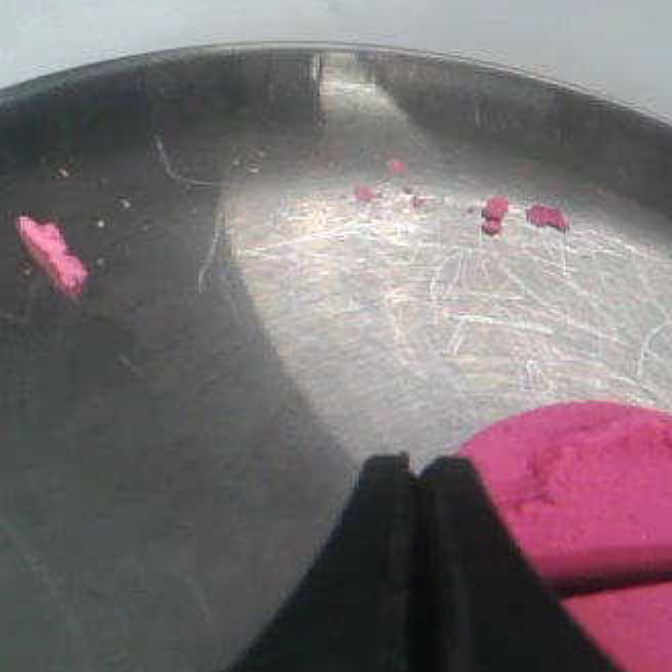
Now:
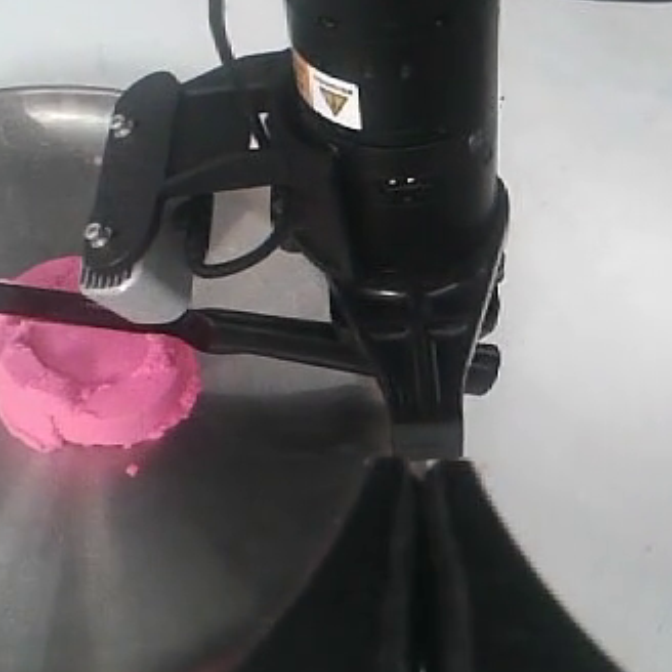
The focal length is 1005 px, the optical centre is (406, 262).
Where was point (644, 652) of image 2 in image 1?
out of view
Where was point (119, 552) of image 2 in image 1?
out of view
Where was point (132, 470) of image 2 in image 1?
out of view
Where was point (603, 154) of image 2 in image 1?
out of view
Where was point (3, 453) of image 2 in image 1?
out of view
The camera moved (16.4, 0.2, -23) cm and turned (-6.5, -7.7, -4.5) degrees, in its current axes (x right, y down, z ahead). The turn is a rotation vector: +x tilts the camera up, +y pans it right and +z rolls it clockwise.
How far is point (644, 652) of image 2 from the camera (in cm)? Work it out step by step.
Match in image 1: out of view, so can't triangulate
Depth ≈ 37.9 cm
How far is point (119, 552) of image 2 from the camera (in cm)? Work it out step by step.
Match in image 1: out of view, so can't triangulate
Depth ≈ 34.4 cm
